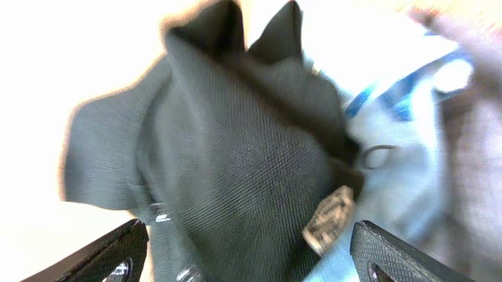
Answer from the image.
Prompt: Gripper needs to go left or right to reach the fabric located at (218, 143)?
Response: Left

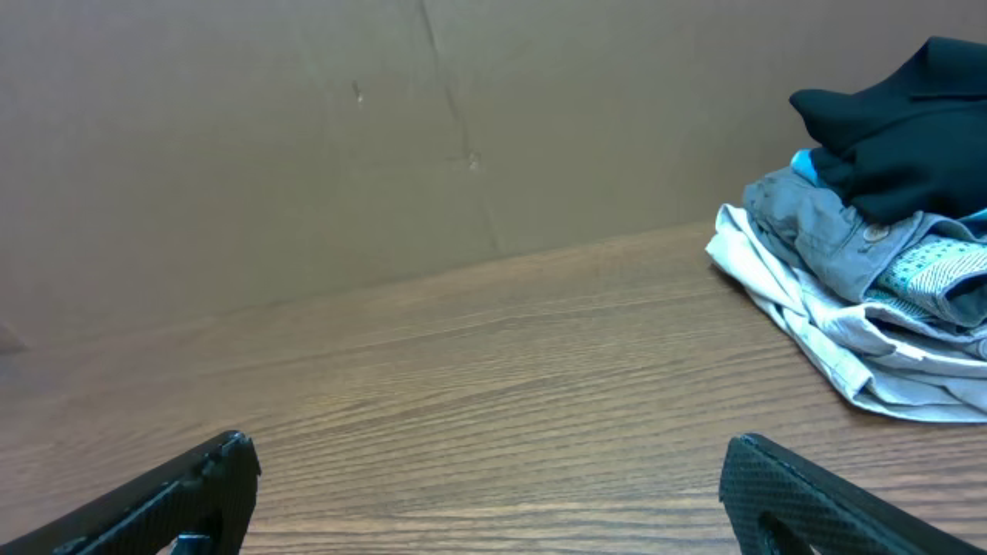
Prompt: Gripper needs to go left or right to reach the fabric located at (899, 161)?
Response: Right

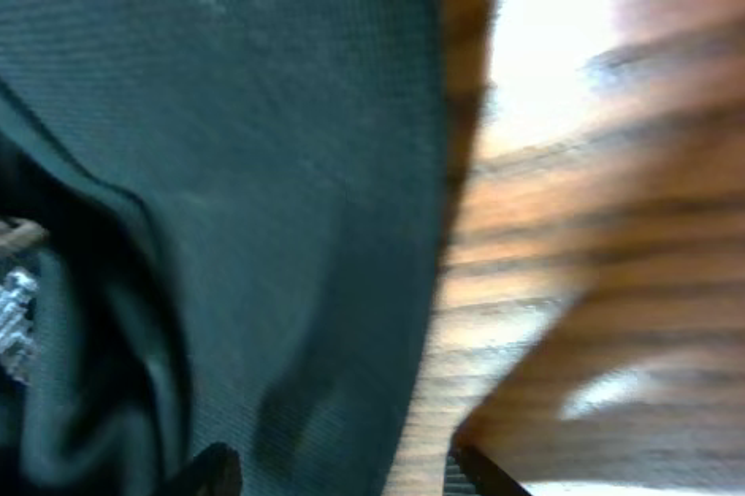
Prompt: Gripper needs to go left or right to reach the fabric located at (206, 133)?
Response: Left

